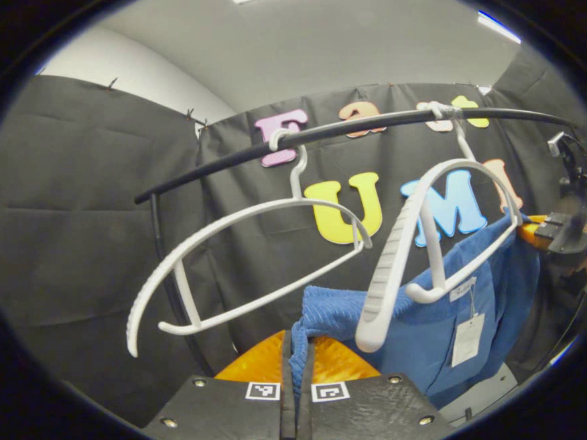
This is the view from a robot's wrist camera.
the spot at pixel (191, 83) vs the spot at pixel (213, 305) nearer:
spot at pixel (213, 305)
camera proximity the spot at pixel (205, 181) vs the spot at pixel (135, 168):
spot at pixel (135, 168)
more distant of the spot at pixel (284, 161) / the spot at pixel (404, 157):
spot at pixel (284, 161)
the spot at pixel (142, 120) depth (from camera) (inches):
29.3
